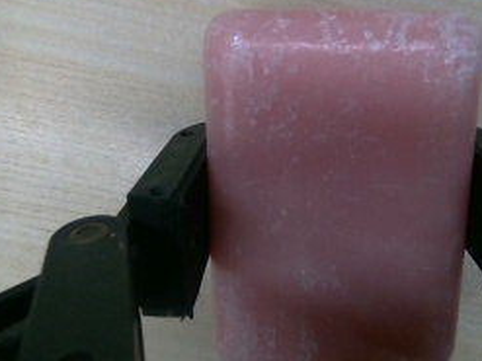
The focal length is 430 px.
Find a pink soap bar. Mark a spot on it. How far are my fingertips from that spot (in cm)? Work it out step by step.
Where the fingertips would meet: pixel (329, 159), depth ≈ 11.2 cm
Pink soap bar: pixel (340, 88), depth ≈ 7.3 cm
Forward = object depth - fingertip depth = 7.3 - 11.2 = -3.9 cm
Right of the fingertips ≈ -0.1 cm
Down from the fingertips ≈ -1.5 cm
Total distance = √(forward² + right² + down²) = √((-3.9)² + (-0.1)² + (-1.5)²) = 4.2 cm
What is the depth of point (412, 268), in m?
0.080
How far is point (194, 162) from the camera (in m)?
0.081
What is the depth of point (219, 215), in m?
0.083
